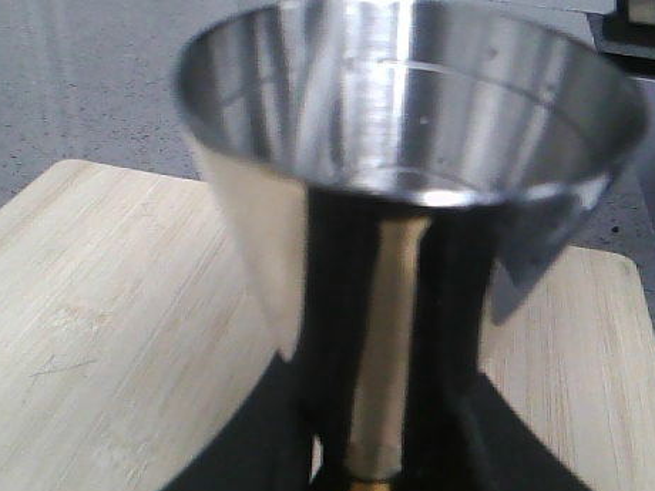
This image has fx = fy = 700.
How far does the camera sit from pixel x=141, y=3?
around 24.3 in
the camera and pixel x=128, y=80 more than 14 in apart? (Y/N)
Y
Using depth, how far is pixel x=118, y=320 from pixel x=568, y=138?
around 8.3 in
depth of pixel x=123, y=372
around 9.7 in
